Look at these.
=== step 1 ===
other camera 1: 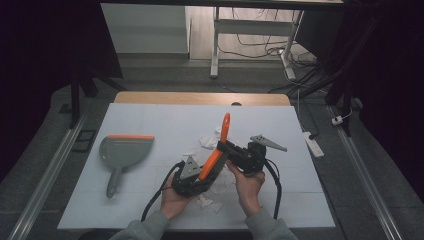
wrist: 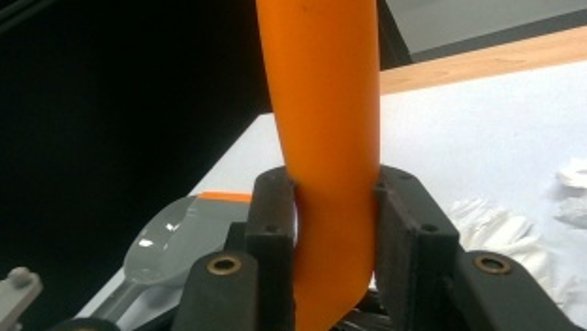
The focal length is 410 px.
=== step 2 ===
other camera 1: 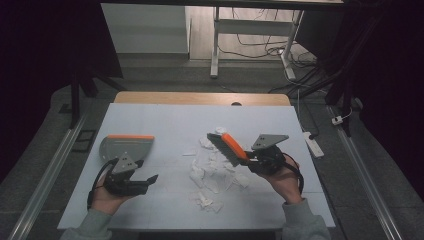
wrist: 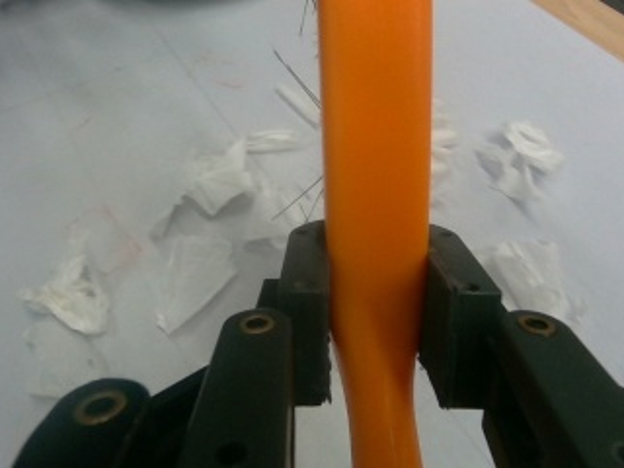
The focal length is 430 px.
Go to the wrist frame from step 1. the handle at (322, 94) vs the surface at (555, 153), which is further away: the surface at (555, 153)
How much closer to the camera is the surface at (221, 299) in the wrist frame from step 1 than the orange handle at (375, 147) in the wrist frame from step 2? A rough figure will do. 2 centimeters
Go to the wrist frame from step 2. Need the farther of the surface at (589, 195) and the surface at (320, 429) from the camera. the surface at (589, 195)
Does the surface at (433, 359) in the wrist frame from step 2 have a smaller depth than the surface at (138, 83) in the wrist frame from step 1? yes
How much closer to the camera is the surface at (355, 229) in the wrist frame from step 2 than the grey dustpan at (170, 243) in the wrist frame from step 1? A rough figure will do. 40 centimeters
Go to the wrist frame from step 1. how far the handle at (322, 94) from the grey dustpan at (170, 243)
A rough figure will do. 44 centimeters
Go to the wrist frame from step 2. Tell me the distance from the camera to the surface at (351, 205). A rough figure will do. 9 centimeters
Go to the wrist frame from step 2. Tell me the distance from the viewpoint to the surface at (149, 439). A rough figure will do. 6 centimeters
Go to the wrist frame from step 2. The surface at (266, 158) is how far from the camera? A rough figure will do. 27 centimeters
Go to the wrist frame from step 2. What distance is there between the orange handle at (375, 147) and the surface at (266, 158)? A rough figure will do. 20 centimeters
